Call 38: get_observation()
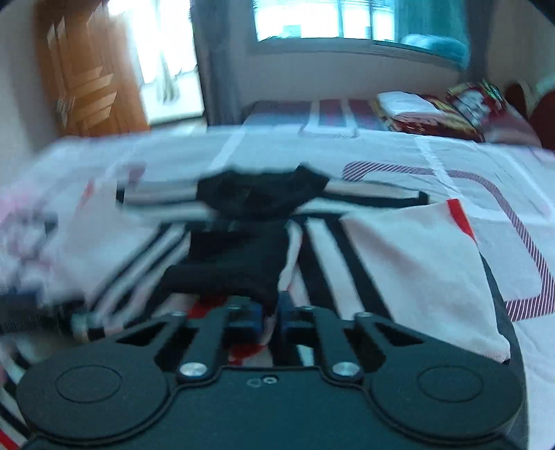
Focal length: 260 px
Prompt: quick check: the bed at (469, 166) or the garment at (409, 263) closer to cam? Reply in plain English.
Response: The garment is closest.

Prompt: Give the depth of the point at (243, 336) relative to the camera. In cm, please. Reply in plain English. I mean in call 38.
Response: 9.3 centimetres, roughly.

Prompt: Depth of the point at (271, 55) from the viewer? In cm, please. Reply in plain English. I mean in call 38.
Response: That's 146.1 centimetres.

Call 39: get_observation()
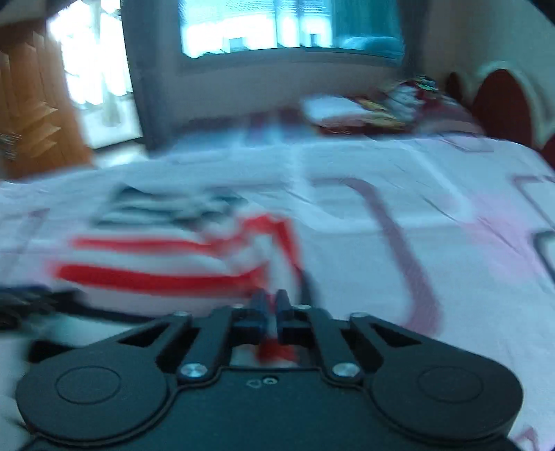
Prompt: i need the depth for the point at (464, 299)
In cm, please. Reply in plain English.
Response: Its depth is about 17.8 centimetres.

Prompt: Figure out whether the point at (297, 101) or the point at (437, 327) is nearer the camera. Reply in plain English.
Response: The closer one is the point at (437, 327).

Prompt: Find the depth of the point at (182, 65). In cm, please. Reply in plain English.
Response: I'd say 142.3 centimetres.

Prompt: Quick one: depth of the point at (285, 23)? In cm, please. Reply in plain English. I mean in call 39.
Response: Maybe 143.5 centimetres.

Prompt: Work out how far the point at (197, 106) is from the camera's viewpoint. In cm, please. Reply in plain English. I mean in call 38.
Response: It's about 307.2 centimetres away.

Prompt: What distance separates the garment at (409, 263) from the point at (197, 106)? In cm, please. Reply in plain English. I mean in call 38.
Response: Roughly 359.6 centimetres.

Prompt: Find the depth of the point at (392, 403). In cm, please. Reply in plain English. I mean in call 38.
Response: That's 4.4 centimetres.

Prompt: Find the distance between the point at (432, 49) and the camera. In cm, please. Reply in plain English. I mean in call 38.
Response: I'd estimate 133.5 centimetres.

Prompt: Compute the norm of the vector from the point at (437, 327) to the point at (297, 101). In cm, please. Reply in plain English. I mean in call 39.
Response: They're about 182.5 centimetres apart.

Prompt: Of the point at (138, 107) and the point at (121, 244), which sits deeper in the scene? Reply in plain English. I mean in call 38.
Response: The point at (138, 107) is further away.

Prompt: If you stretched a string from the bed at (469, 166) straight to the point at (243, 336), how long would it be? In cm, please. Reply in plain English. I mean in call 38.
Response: Roughly 45.3 centimetres in a straight line.

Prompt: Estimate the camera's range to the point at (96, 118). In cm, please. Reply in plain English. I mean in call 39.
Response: Close to 269.3 centimetres.

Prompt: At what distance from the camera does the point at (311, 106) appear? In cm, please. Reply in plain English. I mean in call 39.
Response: Depth: 128.0 centimetres.

